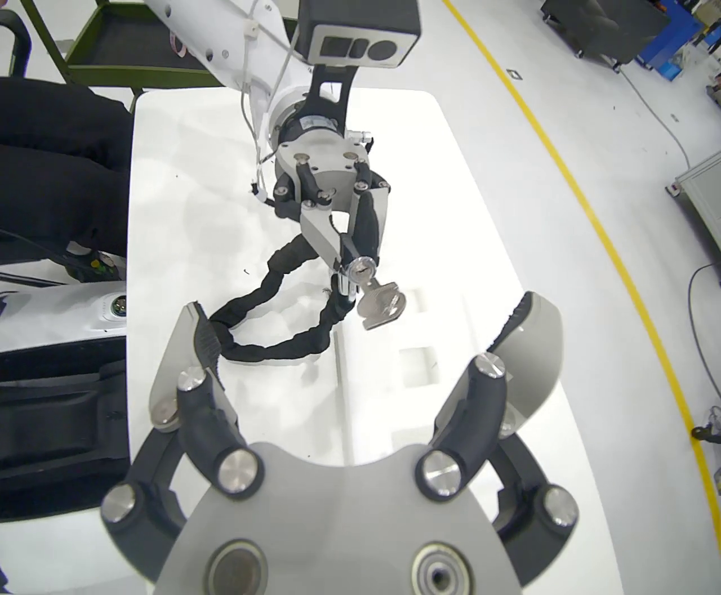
Between the bench seen at (450, 197) and pixel (382, 18), the one more in the foreground is pixel (382, 18).
The real-world distance between the bench seen at (450, 197) and pixel (464, 342) is approximately 280 mm.
Seen from the camera, pixel (356, 22) lies at a depth of 137 mm.
In this image, the depth of pixel (480, 121) is roughly 1680 mm.
